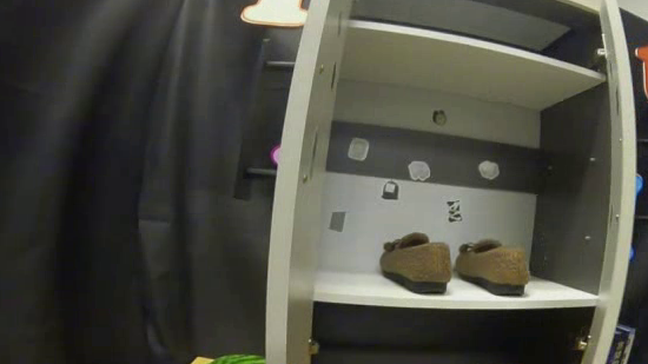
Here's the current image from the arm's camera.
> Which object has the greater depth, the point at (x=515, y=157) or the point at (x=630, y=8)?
the point at (x=630, y=8)
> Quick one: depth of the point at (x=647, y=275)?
around 26.9 inches
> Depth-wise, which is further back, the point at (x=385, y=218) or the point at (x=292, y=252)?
the point at (x=385, y=218)
